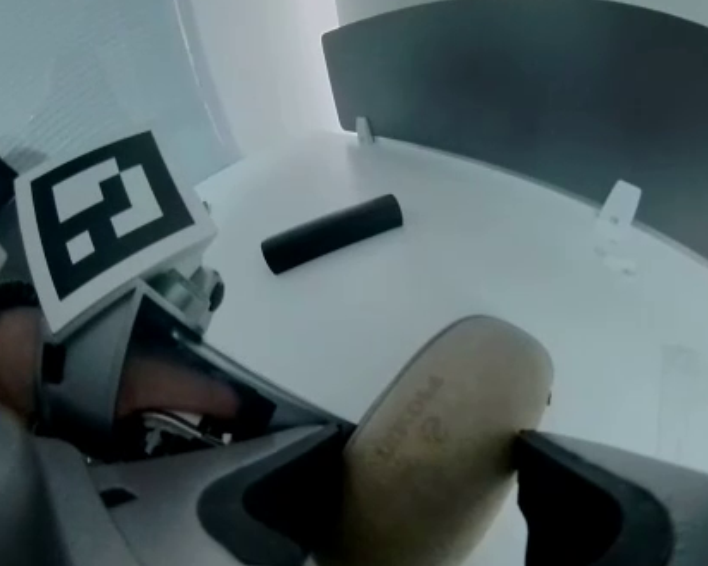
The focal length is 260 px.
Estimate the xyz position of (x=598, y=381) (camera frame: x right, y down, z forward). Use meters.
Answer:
(0.175, 0.073, 0.127)

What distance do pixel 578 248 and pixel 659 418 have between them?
0.633 ft

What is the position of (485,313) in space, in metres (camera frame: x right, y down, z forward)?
(0.110, 0.026, 0.199)

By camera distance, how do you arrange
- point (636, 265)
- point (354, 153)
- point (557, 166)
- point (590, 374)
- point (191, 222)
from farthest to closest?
point (354, 153)
point (557, 166)
point (636, 265)
point (590, 374)
point (191, 222)

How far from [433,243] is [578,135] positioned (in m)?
0.231

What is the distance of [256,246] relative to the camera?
0.371 meters

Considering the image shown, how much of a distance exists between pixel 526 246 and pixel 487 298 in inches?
3.57

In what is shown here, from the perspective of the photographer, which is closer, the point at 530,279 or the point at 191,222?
the point at 191,222

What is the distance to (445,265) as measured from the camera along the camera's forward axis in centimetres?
25.1

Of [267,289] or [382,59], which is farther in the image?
[382,59]

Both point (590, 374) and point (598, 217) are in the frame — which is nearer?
point (590, 374)

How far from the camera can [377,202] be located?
1.012ft

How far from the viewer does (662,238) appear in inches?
6.88

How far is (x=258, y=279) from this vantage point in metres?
0.319

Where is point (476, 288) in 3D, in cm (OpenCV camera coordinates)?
(11.2, 0.4, 22.1)

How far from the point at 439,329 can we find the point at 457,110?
0.357 meters

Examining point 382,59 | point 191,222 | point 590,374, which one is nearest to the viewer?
point 191,222

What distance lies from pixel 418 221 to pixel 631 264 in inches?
10.23

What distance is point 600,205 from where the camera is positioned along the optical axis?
0.233 m

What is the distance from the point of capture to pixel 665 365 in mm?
106

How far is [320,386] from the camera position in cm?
20.1

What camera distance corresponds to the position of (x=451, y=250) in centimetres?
26.5

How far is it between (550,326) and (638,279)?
0.133 metres
